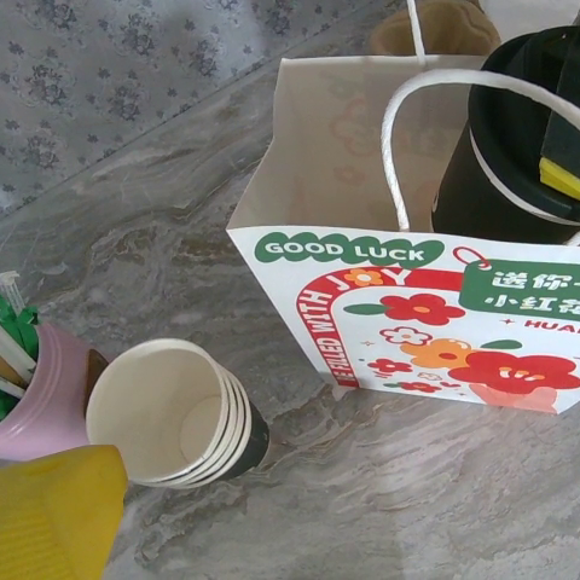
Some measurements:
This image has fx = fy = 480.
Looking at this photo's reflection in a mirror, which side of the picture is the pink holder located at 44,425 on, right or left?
right
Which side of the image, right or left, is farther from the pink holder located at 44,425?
right
